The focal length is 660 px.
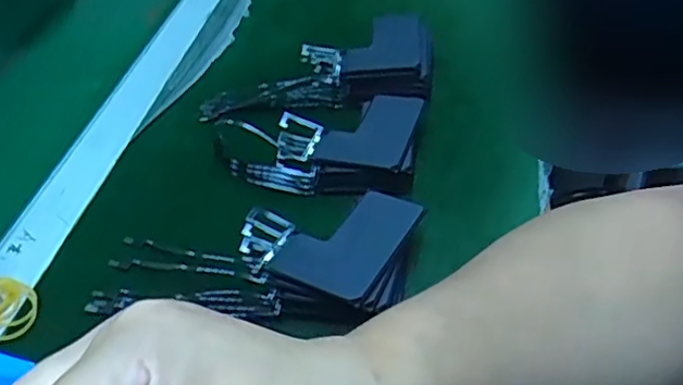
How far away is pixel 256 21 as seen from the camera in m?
0.63

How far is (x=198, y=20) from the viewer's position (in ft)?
2.08

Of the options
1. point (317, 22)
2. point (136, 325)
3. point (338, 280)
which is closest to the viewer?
point (136, 325)

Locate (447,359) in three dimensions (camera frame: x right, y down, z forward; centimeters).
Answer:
(3.5, 5.4, 21.7)

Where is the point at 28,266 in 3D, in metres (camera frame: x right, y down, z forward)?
(-0.192, 0.046, 0.407)

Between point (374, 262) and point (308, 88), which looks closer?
point (374, 262)

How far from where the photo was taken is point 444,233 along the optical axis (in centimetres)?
40.1

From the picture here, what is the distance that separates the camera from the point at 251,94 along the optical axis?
503 mm

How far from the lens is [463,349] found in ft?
0.73

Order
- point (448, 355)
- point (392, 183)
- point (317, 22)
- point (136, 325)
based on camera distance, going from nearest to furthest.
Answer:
point (136, 325) → point (448, 355) → point (392, 183) → point (317, 22)

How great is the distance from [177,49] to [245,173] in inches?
9.08

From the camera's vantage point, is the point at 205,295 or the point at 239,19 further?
the point at 239,19

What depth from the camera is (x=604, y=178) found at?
1.34 metres

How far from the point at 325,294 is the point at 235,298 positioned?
0.180ft

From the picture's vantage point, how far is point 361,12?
2.235 ft

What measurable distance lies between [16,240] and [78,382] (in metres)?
0.30

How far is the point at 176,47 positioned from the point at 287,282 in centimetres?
35.2

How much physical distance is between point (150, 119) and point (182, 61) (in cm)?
8.8

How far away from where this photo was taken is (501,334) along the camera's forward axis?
23.4cm

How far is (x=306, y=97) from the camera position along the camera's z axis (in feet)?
1.65

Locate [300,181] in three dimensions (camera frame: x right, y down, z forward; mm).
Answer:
(-26, -7, 429)

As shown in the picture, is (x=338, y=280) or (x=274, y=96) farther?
(x=274, y=96)

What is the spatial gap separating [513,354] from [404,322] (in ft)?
0.14
